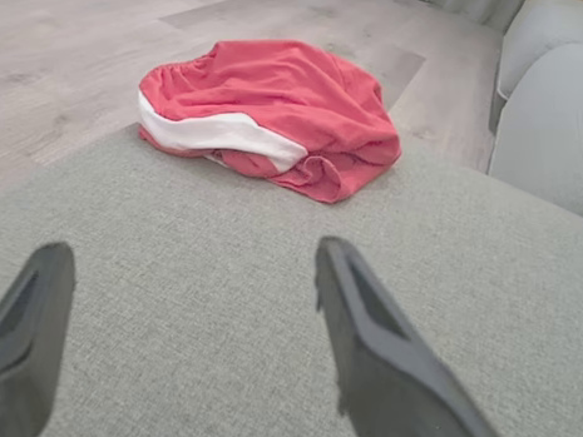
<question>camera to the point at (49, 98) distance pls</question>
<answer>1156 millimetres</answer>
<question>If you stretched a string from the point at (421, 363) straight to the point at (563, 4), how long would it be?</question>
<answer>2562 millimetres</answer>
<question>Give me the range from the camera to the point at (410, 351).</question>
<answer>83 millimetres</answer>
<question>Depth estimate for the point at (563, 4), please.</question>
<answer>2330 millimetres</answer>
<question>If I'm looking through this camera, how far away is the point at (0, 120)?</question>
<answer>1031 millimetres</answer>
<question>Along the viewing direction, how far away is the point at (312, 348)?</question>
<answer>284 millimetres</answer>
